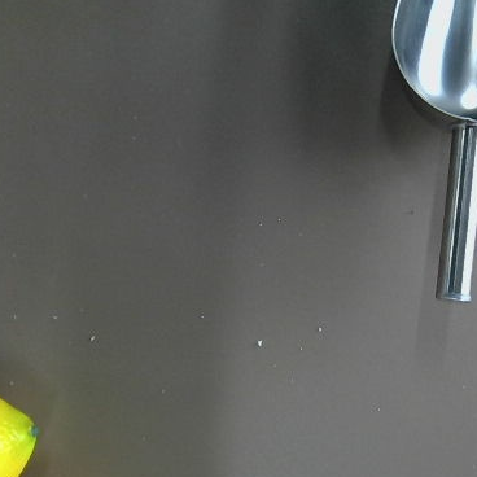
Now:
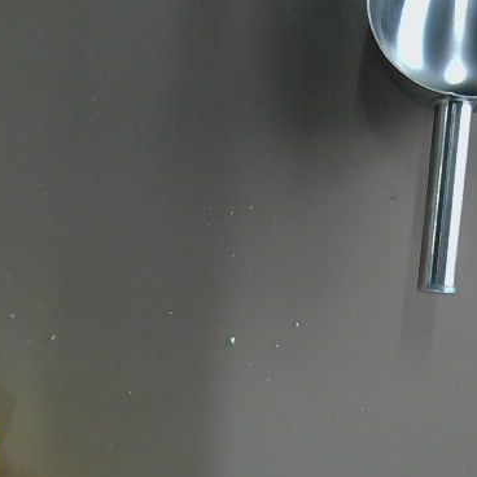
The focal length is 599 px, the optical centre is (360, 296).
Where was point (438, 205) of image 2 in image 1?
[456, 221]
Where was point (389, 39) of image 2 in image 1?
[411, 68]
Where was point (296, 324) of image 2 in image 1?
[319, 329]
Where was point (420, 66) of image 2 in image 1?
[439, 93]
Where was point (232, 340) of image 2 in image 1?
[260, 343]
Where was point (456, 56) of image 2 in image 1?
[472, 83]
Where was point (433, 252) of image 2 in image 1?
[451, 263]
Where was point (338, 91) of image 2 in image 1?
[362, 113]
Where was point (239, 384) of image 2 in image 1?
[265, 384]
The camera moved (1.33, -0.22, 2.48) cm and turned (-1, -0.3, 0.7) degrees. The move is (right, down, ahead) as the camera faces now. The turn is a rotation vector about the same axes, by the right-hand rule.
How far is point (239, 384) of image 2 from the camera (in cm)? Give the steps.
Match in image 1: (265, 384)
Lens distortion: small
With the camera's turn undone = (265, 384) rotated by (1, 0.3, -0.7) degrees = (269, 374)
Shift in x = 269 − 239 = 30 px
Pixels from centre = 269 − 360 = -91 px
Depth = (focal length × move right − pixels from centre × move ahead) / shift = (599 × 1.33 − (-91) × 2.48) / 30 = (796.67 − (-225.68)) / 30 = 1022.35 / 30 = 34.1 cm
